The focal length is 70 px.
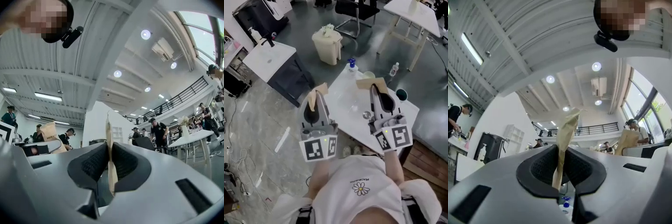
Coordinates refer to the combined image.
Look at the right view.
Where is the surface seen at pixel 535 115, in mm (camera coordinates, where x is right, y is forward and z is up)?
(-3085, 8879, -435)

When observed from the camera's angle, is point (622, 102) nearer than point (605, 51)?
No

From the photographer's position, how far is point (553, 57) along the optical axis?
1357 mm

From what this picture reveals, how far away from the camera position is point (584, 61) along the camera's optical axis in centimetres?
118.6

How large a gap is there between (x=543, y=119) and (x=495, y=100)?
6390 mm

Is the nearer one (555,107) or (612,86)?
(612,86)

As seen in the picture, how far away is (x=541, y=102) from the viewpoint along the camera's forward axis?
24.400 ft

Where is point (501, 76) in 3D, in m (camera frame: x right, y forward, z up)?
(-1.857, 1.728, 1.138)

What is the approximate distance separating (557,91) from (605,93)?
13.426 feet

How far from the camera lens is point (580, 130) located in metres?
6.558

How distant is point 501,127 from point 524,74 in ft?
7.744

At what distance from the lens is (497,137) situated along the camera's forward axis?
1.473 m

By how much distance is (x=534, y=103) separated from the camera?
7.615 meters

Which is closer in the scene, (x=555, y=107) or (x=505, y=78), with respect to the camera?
(x=505, y=78)

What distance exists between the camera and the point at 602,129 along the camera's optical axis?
229.73 inches

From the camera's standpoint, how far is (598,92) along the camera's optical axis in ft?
14.923

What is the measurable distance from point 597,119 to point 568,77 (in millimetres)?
4704
